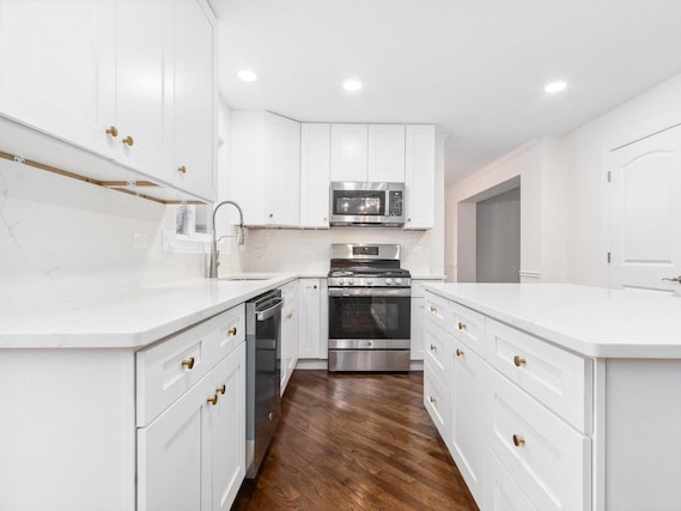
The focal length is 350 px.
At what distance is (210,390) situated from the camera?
1.13m

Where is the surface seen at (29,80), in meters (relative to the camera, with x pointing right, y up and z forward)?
(-0.71, 0.40, 0.81)

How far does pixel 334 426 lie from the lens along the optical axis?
7.20 feet

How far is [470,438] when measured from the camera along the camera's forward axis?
1386 millimetres

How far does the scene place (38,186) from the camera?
46.8 inches

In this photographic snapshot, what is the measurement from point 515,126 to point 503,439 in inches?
140

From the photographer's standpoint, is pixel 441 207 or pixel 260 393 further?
pixel 441 207

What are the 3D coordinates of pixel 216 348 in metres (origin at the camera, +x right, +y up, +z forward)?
(-0.43, -0.32, 1.20)

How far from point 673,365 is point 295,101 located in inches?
123

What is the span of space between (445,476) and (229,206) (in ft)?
8.95

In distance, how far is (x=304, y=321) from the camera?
11.0 ft

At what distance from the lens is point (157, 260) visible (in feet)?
6.49

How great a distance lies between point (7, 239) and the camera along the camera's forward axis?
1.08m

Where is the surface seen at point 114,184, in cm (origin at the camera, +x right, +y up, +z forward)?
(-98, 31, 154)

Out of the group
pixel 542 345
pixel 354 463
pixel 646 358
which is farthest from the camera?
pixel 354 463

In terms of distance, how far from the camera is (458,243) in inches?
275

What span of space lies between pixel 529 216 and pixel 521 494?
3.99 meters

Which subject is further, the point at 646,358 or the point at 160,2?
the point at 160,2

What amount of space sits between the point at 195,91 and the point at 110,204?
0.68m

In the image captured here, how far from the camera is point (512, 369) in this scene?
3.44ft

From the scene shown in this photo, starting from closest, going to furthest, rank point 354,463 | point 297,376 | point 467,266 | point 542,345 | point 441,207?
1. point 542,345
2. point 354,463
3. point 297,376
4. point 441,207
5. point 467,266

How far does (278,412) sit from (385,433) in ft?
2.17
